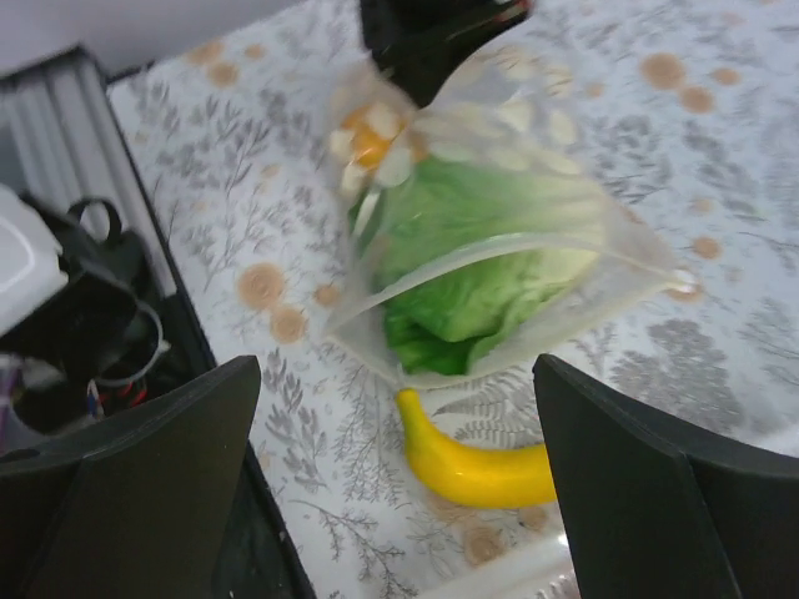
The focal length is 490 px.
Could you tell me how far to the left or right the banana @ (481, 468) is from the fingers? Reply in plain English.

Something like 5.3 cm right.

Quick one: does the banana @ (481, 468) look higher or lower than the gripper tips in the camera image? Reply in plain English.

In the camera image, the banana @ (481, 468) appears lower than the gripper tips.

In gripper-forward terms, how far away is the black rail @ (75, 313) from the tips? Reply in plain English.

Roughly 8.4 cm ahead of the tips.

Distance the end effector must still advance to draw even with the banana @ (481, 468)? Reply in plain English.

I'd say 3.9 cm.

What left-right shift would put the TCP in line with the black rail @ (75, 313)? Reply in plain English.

Roughly 17.6 cm left for the black rail @ (75, 313).

